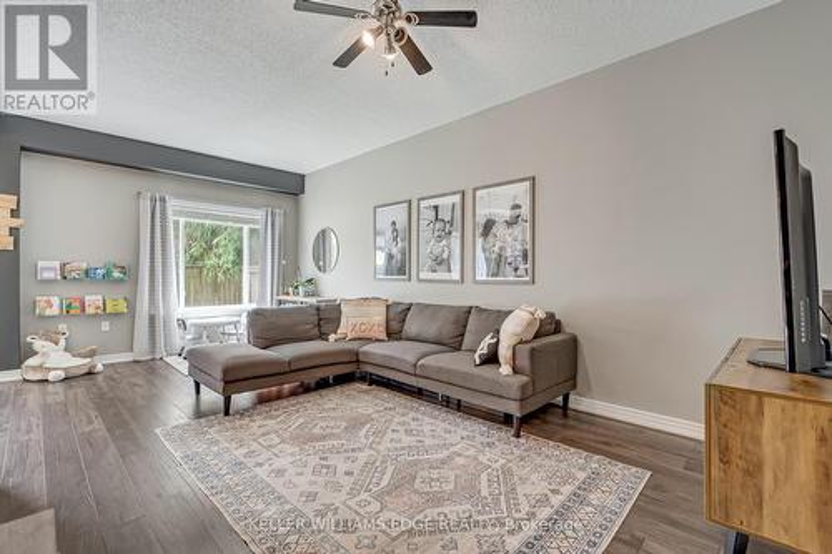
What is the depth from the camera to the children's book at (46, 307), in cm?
440.6
